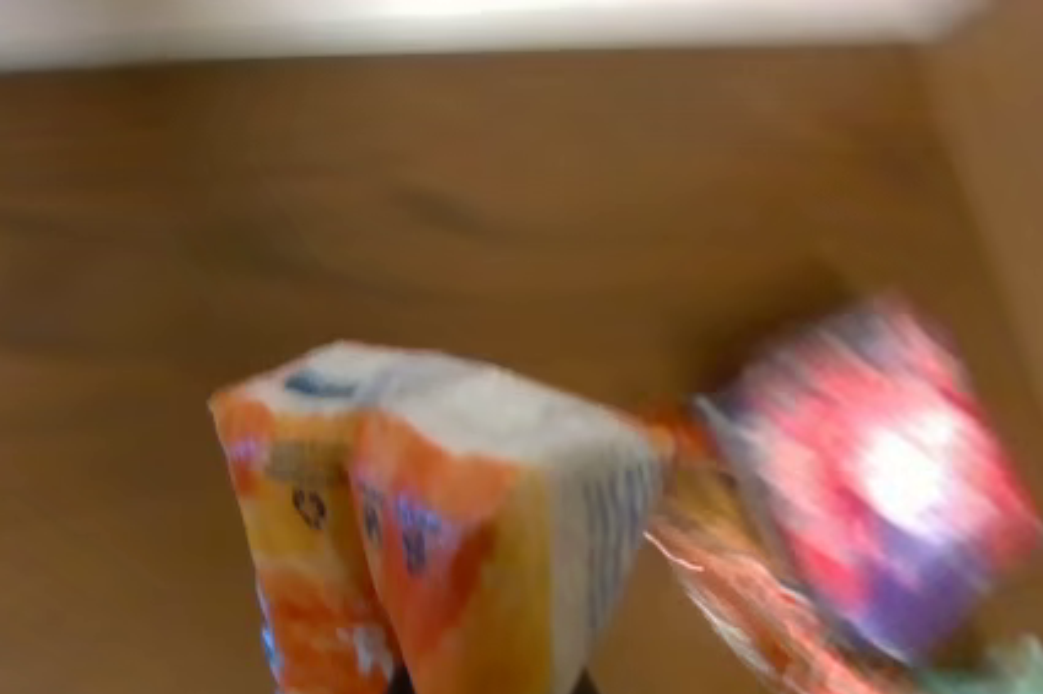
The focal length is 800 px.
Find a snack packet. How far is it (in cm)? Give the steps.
Location: (855, 432)
Opposite edges: (801, 334), (960, 622)
Apparent span = √((960 - 801)² + (622 - 334)²) = 329 px
Actual span ≈ 14.7 cm
Distance from the camera = focal length · actual span / apparent span = 800 · 14.7 / 329 = 35.7 cm
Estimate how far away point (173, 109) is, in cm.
31.0
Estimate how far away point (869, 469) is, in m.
0.34
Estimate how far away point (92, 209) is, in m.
0.29
